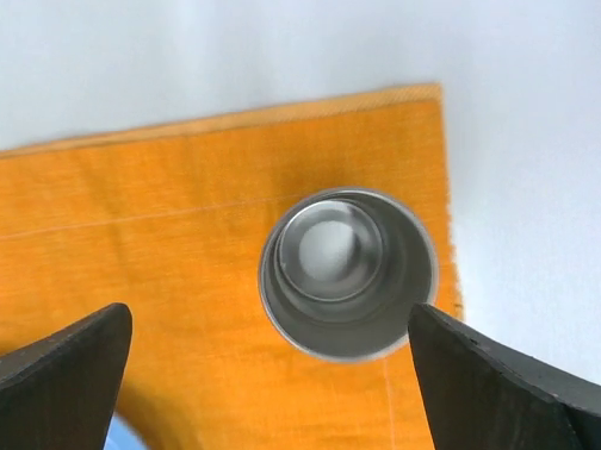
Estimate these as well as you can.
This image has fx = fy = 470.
Input: Depth reading at the empty cup seen at (x=349, y=272)? Roughly is fine. Use a full sentence.
Output: In this image, the depth of the empty cup seen at (x=349, y=272) is roughly 28 cm.
Input: does the spot at (x=82, y=211) exceed 40 cm in distance from the camera
Yes or no?
Output: No.
Input: What's the spatial distance between the spot at (x=496, y=318) and the empty cup seen at (x=349, y=272)? Roughly is fine. Use a full sentence.
Output: The straight-line distance between the spot at (x=496, y=318) and the empty cup seen at (x=349, y=272) is 10 cm.
Input: Depth reading at the spot at (x=190, y=397)? Roughly is fine. Use a full sentence.
Output: The camera is separated from the spot at (x=190, y=397) by 29 cm.
Input: What depth would a depth sensor at the camera report for the spot at (x=496, y=318)? Roughly is fine. Use a full sentence.
Output: The photo places the spot at (x=496, y=318) at a depth of 29 cm.
Input: Estimate, in the real 3D scene, the distance from the spot at (x=297, y=405) to the spot at (x=347, y=177). Roughly is fine. Use a full sentence.
Output: The spot at (x=347, y=177) lies at a distance from the spot at (x=297, y=405) of about 15 cm.
Input: what is distance of the spot at (x=352, y=177) to the camera
Roughly is fine. Use a full sentence.
Output: The camera is separated from the spot at (x=352, y=177) by 28 cm.
